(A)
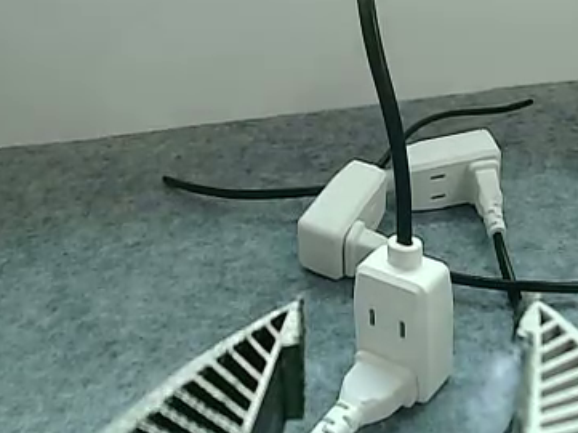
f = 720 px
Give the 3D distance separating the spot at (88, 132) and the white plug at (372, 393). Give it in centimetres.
29.6 cm
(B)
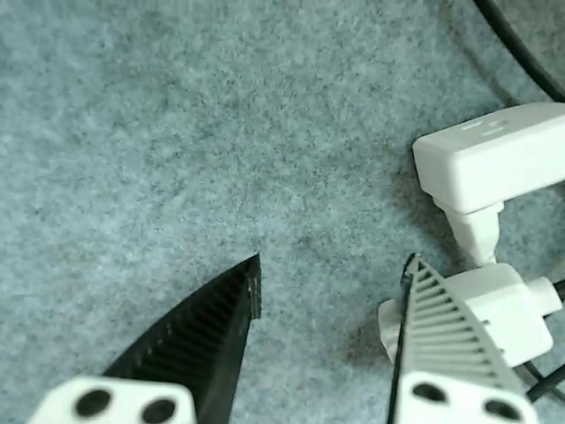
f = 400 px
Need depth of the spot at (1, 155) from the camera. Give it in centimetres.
11.9 cm
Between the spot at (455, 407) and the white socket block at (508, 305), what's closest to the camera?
the spot at (455, 407)
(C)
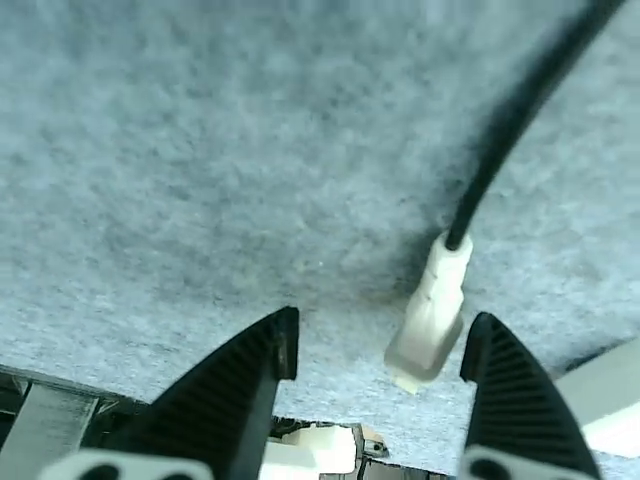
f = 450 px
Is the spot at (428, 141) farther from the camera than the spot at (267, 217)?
no
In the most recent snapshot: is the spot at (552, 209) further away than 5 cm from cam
yes
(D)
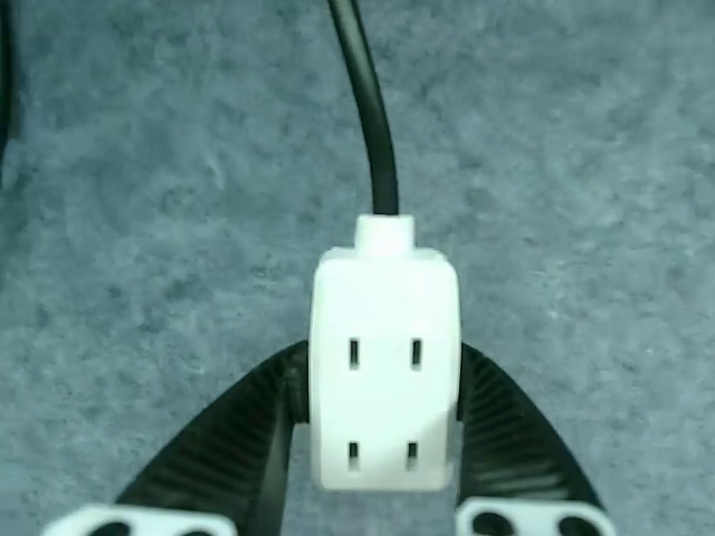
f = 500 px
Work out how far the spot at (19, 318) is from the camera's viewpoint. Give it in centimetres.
16.3 cm
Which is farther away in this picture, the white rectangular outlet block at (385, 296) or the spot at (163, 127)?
the spot at (163, 127)
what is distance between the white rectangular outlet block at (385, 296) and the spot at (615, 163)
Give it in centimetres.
8.2 cm
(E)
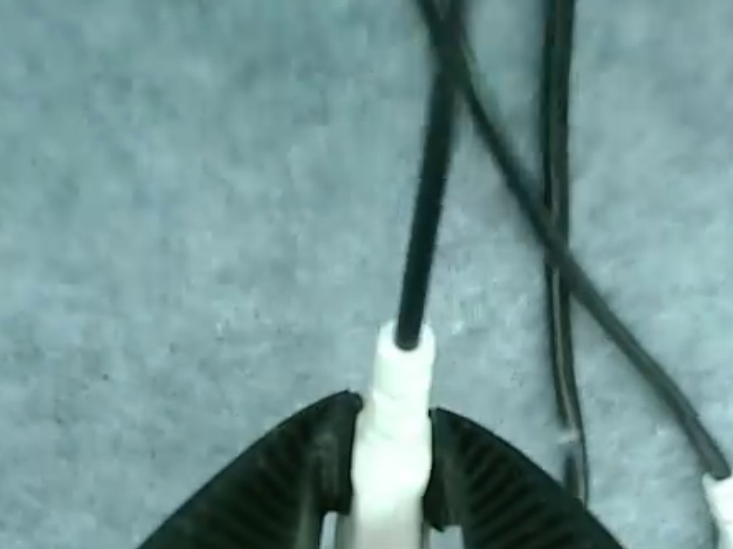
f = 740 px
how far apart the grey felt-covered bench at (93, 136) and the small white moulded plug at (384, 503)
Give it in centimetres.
8.9 cm
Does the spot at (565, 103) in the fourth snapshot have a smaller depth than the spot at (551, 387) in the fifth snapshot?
yes
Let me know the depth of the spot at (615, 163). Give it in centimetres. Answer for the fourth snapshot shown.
14.0 cm
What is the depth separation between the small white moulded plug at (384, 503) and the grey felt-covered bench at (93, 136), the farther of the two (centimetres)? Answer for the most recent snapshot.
3.5 cm
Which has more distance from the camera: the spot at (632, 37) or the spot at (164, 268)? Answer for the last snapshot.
the spot at (164, 268)
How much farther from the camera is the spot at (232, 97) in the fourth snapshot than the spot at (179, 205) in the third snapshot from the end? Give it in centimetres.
3.5 cm
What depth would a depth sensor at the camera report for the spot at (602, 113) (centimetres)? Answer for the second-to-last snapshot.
13.7 cm
